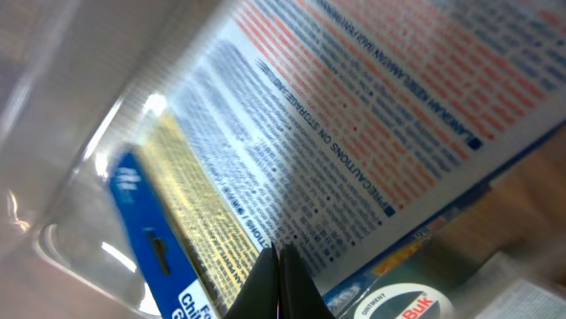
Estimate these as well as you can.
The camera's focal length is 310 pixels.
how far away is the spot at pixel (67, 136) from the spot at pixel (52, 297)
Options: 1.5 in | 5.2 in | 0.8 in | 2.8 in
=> 5.2 in
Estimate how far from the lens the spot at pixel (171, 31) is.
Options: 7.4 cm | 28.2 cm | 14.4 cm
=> 14.4 cm
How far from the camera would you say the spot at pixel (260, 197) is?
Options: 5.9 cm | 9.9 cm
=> 9.9 cm
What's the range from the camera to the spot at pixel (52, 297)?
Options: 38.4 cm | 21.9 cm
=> 21.9 cm
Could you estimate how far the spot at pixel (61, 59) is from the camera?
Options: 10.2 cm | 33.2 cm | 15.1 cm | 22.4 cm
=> 15.1 cm
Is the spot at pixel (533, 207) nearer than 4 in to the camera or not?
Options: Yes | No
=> No
